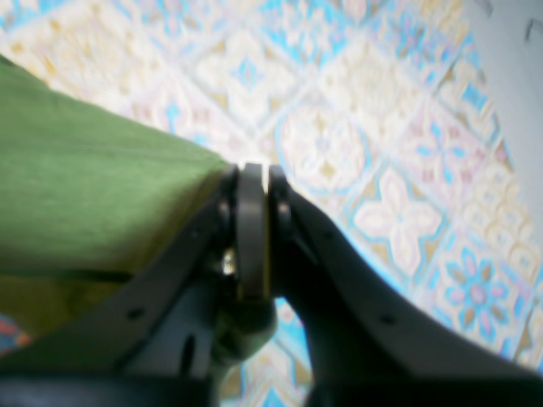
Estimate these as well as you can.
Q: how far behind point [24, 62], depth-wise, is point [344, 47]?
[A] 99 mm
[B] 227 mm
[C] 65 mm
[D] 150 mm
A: A
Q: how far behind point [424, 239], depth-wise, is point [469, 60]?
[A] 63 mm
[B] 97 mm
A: B
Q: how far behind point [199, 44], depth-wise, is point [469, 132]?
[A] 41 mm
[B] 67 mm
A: B
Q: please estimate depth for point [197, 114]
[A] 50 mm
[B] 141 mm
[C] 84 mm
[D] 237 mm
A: D
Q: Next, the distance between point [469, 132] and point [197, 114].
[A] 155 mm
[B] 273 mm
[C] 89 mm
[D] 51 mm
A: B
